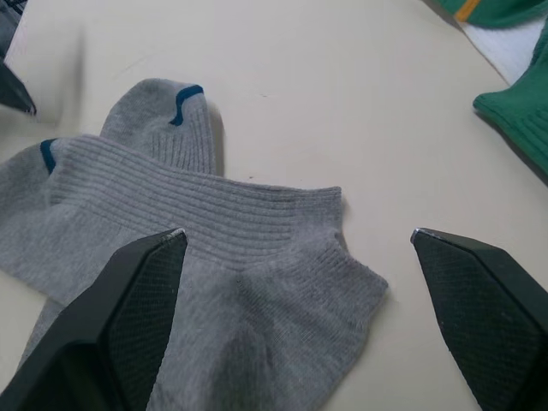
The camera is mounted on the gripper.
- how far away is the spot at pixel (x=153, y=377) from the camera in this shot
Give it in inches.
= 2.9
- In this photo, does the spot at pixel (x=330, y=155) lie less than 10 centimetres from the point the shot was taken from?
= no
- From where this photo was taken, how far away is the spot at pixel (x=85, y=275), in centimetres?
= 13.4
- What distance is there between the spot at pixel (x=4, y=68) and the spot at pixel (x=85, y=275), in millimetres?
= 148
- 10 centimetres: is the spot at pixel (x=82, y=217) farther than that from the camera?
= yes
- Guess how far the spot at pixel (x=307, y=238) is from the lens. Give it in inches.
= 5.2
